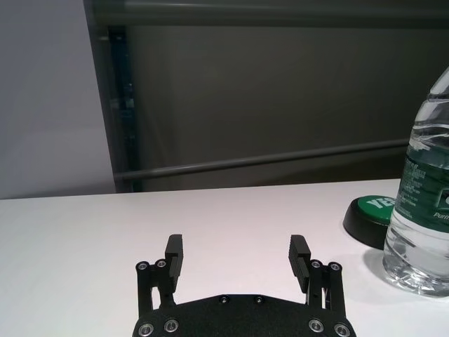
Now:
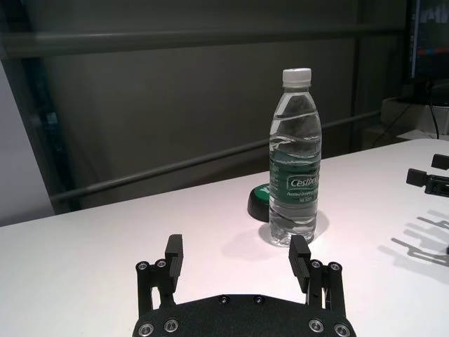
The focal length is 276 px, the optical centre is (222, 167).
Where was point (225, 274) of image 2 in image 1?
hidden
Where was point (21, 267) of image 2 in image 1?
[72, 245]
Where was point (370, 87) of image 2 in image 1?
out of view
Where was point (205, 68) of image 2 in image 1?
[293, 56]
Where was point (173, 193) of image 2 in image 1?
[246, 189]
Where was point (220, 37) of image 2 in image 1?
[319, 17]
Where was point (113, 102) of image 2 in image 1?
[189, 85]
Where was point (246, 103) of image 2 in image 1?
[333, 101]
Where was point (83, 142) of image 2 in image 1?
[155, 124]
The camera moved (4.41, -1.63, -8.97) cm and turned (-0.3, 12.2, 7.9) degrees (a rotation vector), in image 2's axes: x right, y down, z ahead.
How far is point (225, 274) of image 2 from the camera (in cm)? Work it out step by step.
Match in image 1: hidden, so can't triangulate
Depth ~ 33.6 cm
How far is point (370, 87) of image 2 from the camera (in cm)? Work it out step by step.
Match in image 1: out of view, so can't triangulate
Depth ~ 135.4 cm
